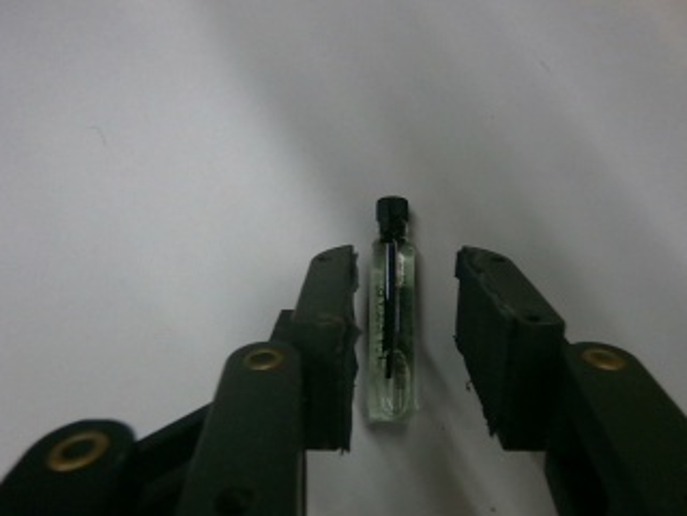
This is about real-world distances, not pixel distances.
how far is it the spot at pixel (241,177) to the spot at pixel (329,117)
0.029 m.

Identify whichever of the spot at pixel (569,383) and the spot at pixel (3,338) lies farther from the camera.
The spot at pixel (3,338).

Quick one: depth of the spot at pixel (329,117)?
0.130 m.

